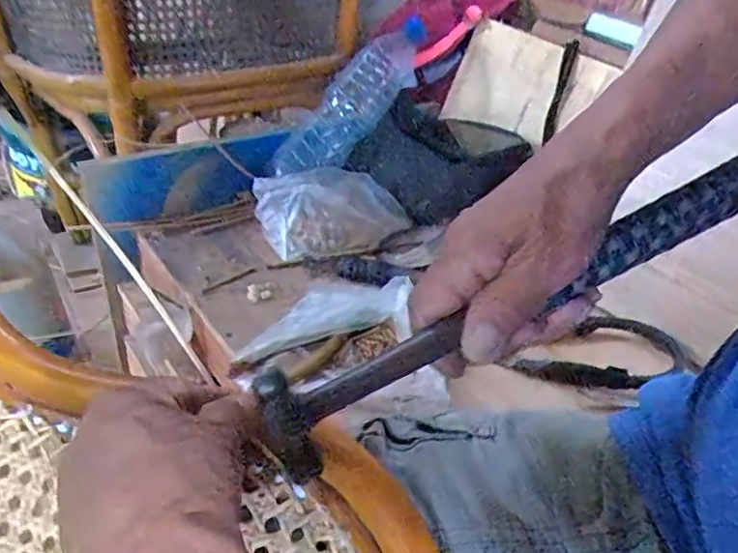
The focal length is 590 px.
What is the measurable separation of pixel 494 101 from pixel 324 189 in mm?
285

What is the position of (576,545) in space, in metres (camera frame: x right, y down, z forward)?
(0.094, 0.122, 0.268)

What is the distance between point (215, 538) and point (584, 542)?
0.575ft

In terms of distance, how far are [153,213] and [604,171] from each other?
0.568 meters

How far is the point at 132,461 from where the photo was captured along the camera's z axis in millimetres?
204

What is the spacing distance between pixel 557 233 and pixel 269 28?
3.132 ft

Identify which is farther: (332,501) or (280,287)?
(280,287)

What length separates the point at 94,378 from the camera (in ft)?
1.093

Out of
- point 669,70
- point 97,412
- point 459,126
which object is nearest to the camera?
point 97,412

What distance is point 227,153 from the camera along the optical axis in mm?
716

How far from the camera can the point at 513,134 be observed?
77.5 cm

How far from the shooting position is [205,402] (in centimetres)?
27.9

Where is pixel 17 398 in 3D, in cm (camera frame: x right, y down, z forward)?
(-19.8, 6.9, 33.6)

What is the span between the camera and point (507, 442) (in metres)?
0.328

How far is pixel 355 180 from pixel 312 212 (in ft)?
0.264

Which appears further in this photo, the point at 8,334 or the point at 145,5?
the point at 145,5

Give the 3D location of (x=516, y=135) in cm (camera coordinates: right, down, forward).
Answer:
(19.1, -18.3, 77.4)

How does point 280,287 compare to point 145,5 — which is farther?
point 145,5

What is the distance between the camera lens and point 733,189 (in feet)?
1.048

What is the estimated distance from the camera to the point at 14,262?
809 mm

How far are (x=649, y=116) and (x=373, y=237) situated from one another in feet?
1.461

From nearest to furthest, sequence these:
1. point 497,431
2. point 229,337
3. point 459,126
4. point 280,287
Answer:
1. point 497,431
2. point 229,337
3. point 280,287
4. point 459,126

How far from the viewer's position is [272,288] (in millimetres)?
617
